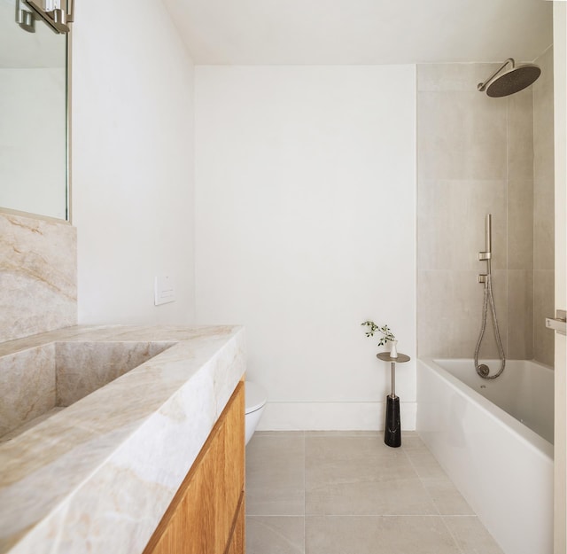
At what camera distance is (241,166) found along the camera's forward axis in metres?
2.14

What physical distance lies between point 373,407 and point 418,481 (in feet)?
1.77

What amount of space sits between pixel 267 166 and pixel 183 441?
1964 mm

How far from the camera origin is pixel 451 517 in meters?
1.37

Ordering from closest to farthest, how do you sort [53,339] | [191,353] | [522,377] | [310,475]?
[191,353] < [53,339] < [310,475] < [522,377]

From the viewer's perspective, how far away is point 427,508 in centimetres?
142

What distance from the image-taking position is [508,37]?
185 cm

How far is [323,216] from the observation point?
83.8 inches

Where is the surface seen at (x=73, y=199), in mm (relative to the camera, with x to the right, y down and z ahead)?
(-646, -238, 982)

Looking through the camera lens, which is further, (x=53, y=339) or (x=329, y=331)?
(x=329, y=331)

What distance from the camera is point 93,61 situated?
1071mm

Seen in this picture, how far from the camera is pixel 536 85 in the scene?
2041 millimetres

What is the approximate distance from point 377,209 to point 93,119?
65.0 inches

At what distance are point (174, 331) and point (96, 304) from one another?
455 mm

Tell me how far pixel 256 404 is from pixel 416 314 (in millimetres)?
1235

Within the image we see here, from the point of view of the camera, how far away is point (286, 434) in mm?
2059

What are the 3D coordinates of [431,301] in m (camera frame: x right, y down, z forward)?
(0.98, 0.16, 2.11)

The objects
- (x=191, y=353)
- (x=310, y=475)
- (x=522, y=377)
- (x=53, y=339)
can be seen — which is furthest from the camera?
(x=522, y=377)

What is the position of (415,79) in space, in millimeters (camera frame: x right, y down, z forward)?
(868, -1304, 2102)

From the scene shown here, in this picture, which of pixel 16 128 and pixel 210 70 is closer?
pixel 16 128

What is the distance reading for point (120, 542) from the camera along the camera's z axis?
0.90 ft

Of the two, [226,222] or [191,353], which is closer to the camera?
[191,353]

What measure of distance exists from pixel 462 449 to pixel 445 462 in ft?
0.75
